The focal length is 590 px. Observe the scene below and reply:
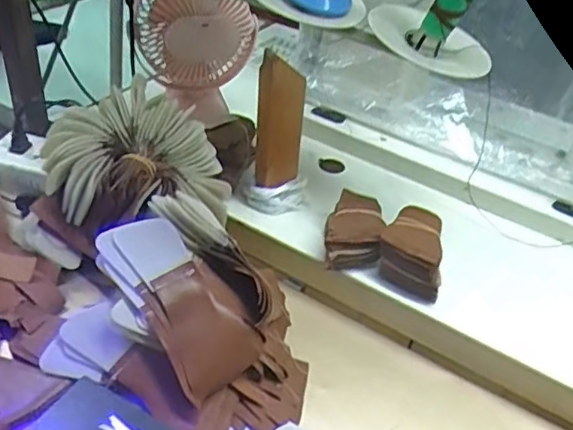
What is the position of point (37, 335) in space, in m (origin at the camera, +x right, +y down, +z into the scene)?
(-0.225, 0.109, 0.536)

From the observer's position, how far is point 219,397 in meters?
0.51

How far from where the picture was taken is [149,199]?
1.882ft

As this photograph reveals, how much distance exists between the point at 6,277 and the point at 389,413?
38.5cm

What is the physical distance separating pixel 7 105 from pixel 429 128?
0.60 metres

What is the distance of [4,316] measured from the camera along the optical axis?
543 millimetres

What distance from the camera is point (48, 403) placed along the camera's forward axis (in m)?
0.49

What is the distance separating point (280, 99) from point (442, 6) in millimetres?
178

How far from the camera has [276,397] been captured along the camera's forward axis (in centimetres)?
52.1

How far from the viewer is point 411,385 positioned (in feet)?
1.85

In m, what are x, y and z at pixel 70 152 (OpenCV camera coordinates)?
(-0.207, -0.060, 0.568)

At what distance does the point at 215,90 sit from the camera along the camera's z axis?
797mm

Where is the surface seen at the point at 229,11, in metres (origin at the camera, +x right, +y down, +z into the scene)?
(-0.070, -0.251, 0.732)

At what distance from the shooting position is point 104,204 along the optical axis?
0.58 meters

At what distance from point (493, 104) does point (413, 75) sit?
116mm

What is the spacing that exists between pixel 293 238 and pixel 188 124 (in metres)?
0.18

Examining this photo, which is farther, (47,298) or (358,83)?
(358,83)

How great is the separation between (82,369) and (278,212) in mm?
277

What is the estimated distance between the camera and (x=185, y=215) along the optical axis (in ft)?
1.73

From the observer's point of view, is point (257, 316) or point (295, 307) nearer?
point (257, 316)

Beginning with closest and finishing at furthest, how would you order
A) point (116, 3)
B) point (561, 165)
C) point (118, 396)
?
point (118, 396), point (116, 3), point (561, 165)

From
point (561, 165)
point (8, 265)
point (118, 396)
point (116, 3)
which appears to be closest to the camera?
point (118, 396)

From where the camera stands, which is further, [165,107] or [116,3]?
[116,3]
